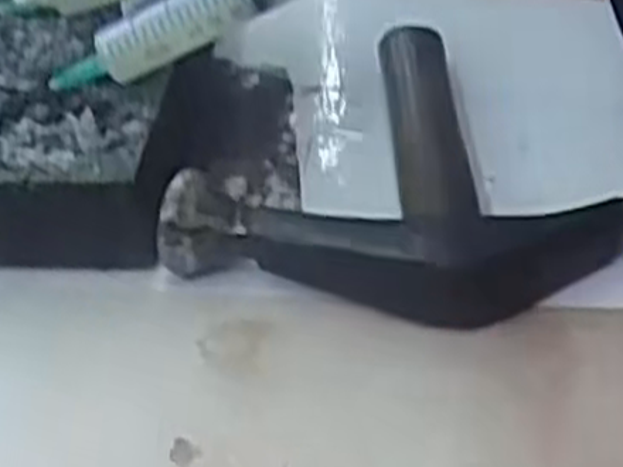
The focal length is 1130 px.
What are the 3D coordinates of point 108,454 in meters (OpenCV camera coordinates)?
(-0.052, 0.057, 0.294)

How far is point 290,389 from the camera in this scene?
0.994ft

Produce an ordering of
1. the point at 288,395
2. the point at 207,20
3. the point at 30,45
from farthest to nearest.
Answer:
the point at 30,45 > the point at 207,20 > the point at 288,395

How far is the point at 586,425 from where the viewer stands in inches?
11.40

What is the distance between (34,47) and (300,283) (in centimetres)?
12.5

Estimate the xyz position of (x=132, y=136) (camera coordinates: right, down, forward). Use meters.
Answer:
(-0.051, -0.028, 0.334)

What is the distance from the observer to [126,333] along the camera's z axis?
325 mm

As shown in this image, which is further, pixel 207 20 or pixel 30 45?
pixel 30 45

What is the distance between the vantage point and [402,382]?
304 mm

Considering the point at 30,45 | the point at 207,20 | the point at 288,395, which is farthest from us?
the point at 30,45

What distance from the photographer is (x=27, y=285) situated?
342 millimetres

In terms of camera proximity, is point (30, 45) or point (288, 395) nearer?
point (288, 395)

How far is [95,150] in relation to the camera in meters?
0.338

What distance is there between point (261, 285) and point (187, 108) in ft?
0.227

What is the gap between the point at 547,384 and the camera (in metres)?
0.302

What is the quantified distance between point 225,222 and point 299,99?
87mm

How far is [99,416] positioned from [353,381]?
0.067m

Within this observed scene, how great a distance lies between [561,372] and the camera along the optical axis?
0.305 meters

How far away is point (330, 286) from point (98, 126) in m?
0.086

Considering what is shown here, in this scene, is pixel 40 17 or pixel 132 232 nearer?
pixel 132 232

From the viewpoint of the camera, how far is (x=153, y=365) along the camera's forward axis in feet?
1.026

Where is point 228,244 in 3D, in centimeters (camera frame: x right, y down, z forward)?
(-2.3, 0.3, 32.3)

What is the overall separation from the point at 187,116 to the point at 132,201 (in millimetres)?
49
